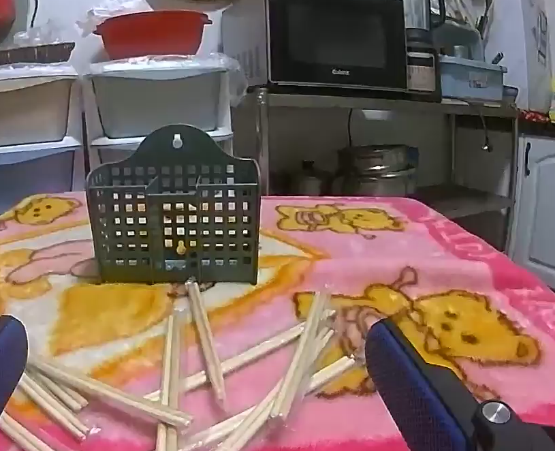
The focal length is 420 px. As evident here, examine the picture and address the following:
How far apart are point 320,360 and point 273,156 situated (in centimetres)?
116.7

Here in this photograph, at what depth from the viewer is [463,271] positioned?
43.1 centimetres

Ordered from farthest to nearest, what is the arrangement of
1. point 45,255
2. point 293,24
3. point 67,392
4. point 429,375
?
1. point 293,24
2. point 45,255
3. point 67,392
4. point 429,375

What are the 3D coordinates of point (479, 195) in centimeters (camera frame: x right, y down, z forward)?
(86.0, -11.5, 161.4)

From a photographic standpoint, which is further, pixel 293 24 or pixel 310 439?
pixel 293 24

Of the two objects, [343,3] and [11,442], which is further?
[343,3]

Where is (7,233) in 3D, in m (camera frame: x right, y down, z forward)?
(-0.429, 0.017, 0.572)

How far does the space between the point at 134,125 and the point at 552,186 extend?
4.996 feet

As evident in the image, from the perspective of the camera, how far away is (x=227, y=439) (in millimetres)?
207

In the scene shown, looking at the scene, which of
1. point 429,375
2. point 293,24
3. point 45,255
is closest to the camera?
point 429,375

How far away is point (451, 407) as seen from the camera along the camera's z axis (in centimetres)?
7.7

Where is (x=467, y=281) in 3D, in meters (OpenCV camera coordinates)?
(0.209, 0.060, 0.420)

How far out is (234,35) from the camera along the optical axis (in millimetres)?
1139

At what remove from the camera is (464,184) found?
1813mm

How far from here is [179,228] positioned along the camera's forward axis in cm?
41.4

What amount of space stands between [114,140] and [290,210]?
43.4 cm

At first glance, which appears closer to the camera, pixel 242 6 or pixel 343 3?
pixel 343 3

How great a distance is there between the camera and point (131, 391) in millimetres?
252

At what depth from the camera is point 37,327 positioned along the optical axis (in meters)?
0.31

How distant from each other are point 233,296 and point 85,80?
720 millimetres

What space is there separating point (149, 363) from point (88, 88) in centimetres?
79.0

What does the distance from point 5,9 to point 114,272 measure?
891mm

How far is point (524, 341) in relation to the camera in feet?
1.00
